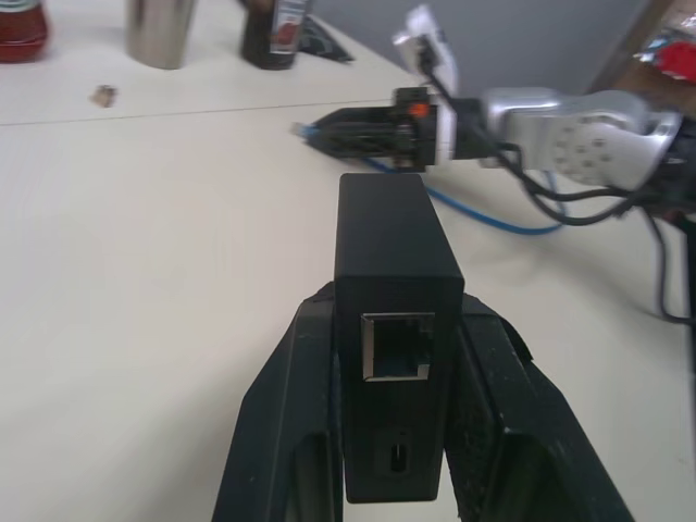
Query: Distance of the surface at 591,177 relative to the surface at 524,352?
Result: 11.7 inches
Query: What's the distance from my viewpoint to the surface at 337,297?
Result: 2.7 inches
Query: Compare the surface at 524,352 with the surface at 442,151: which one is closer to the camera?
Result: the surface at 524,352
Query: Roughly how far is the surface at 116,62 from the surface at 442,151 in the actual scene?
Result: 11.5 inches
